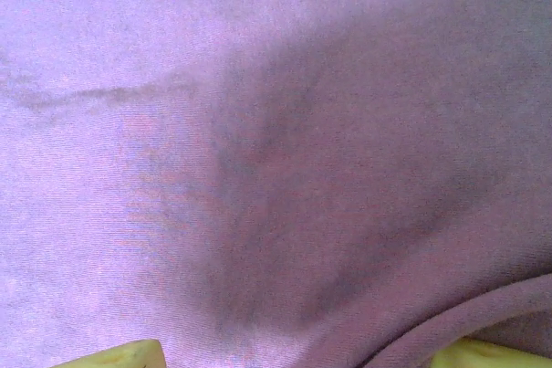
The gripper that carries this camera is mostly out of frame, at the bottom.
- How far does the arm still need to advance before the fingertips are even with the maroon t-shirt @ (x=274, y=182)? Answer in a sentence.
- Moving straight along its axis, the tool tip reaches the level of the maroon t-shirt @ (x=274, y=182) after 3.2 centimetres.
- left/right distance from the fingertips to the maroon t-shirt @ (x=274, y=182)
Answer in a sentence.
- Relative to the jaws, the side-to-side position of the maroon t-shirt @ (x=274, y=182) is 0.7 centimetres left.
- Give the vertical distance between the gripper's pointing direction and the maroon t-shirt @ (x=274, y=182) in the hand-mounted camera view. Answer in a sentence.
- In the end effector frame, the vertical misalignment between the approach axis and the maroon t-shirt @ (x=274, y=182) is 3.6 centimetres up.
